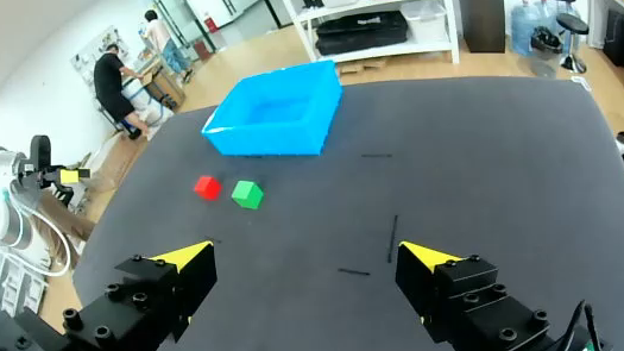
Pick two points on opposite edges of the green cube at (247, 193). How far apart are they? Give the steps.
Real size ~ 4.7 cm
Edge pixels: (233, 189), (263, 199)
Apparent size = sqrt((263 - 233)**2 + (199 - 189)**2) = 32 px
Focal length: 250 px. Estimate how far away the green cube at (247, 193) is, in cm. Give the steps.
Depth = focal length * real size / apparent size = 250 * 4.7 / 32 = 36.7 cm
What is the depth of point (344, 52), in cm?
182.8
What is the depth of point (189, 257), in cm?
9.0
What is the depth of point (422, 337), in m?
0.178
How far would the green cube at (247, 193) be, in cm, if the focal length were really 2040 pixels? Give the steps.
Depth = focal length * real size / apparent size = 2040 * 4.7 / 32 = 299.6 cm
